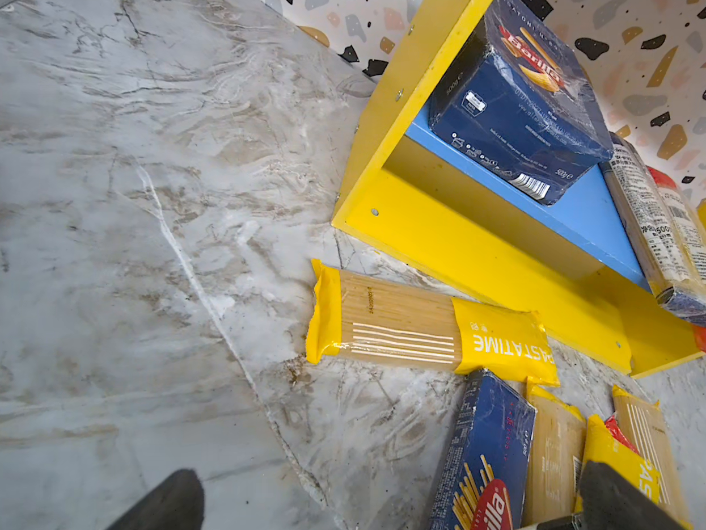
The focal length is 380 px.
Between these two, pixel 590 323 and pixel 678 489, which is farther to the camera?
pixel 590 323

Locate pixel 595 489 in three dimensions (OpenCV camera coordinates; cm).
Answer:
(5.5, 4.7, 8.0)

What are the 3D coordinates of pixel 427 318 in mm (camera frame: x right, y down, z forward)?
(76, 50, 375)

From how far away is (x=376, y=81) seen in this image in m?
0.621

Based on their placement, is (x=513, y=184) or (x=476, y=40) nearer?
(x=476, y=40)

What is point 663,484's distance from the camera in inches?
15.98

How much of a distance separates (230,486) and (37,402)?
0.399 feet

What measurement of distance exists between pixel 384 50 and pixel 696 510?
754 mm

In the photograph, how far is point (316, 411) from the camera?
30.9 centimetres

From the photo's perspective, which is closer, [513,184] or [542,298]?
[513,184]

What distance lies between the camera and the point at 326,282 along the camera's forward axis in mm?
346

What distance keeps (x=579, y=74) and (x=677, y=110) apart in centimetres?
36.5

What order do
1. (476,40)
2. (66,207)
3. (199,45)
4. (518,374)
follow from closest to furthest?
(476,40)
(66,207)
(518,374)
(199,45)

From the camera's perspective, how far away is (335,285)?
13.63 inches

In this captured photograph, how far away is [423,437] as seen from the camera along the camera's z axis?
34.0 cm

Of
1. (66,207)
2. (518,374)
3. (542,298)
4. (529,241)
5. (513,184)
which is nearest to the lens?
(66,207)

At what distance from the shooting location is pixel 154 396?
0.883ft

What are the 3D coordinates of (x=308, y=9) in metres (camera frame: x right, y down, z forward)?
(-0.062, -0.353, 0.587)

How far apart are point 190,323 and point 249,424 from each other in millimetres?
84

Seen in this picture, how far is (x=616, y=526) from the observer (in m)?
0.071

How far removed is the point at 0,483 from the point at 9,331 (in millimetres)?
82

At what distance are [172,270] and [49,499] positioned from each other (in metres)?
0.150

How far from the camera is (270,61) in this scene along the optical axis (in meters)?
0.504
